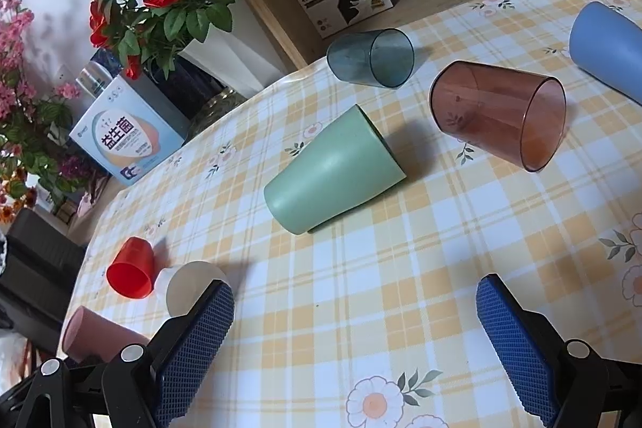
Q: Someone behind the camera is looking at the green cup located at x=346, y=165. Which way should they turn their head to see the red cup located at x=123, y=274, right or left?
a) right
b) left
A: b)
Q: Which image half, right or left, should the arm drop a lid in so it shares a side with the white cup located at x=180, y=286?
a) left
b) right
A: a)
Q: Compared with the green cup located at x=346, y=165, does the red cup located at x=123, y=274 have more room between it and the photo's bottom edge?
a) yes
b) no
A: b)
Q: When painting this scene from back to front, would the green cup located at x=346, y=165 be painted before the red cup located at x=123, y=274?
a) yes
b) no
A: b)
Q: After trading the spots of the red cup located at x=123, y=274 and the blue cup located at x=608, y=45, which way would the red cup located at x=123, y=274 have moved in the picture, left or right?
a) right
b) left
A: a)
Q: If a photographer sorted just the green cup located at x=346, y=165 and the red cup located at x=123, y=274 into near and far layers, would the green cup located at x=346, y=165 go in the foreground or the background?
a) the foreground
b) the background
A: a)
